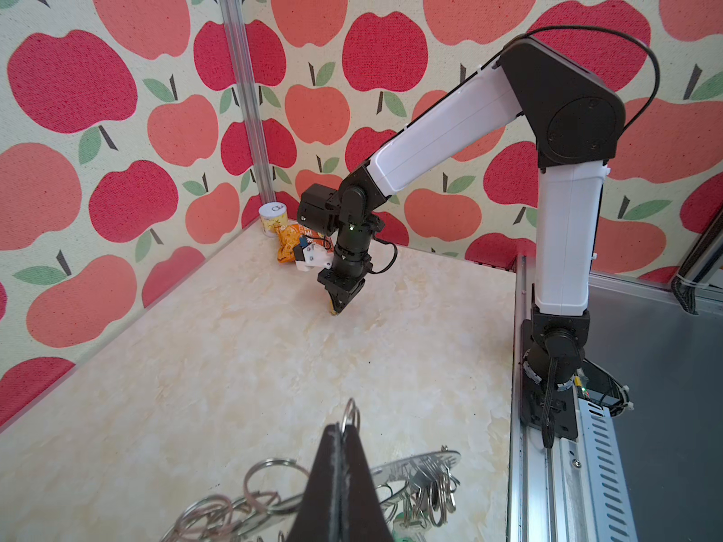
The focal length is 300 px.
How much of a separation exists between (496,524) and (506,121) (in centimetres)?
43.0

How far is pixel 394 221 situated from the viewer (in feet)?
2.77

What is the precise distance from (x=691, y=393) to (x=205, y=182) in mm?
1008

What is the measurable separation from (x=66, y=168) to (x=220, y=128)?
355 millimetres

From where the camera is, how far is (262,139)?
0.86 meters

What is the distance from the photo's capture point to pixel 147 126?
585 mm

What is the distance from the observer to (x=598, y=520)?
0.39m

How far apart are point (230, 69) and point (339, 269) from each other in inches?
23.45

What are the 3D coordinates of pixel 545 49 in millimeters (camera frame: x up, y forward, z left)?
(186, 282, -164)

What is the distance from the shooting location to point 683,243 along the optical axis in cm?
63.4

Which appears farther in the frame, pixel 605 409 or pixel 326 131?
pixel 326 131

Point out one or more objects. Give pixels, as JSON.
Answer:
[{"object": "flat plate", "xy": [421, 461]}]

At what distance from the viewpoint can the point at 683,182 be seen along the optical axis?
582 millimetres

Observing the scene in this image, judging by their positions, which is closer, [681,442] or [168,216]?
[681,442]

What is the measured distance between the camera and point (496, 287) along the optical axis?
0.68 m

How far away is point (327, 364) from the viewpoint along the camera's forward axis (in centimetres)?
53.4

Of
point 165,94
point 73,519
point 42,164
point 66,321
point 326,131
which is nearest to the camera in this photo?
point 73,519

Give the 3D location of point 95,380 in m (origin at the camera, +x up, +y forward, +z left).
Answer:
(-0.180, 0.500, 0.466)
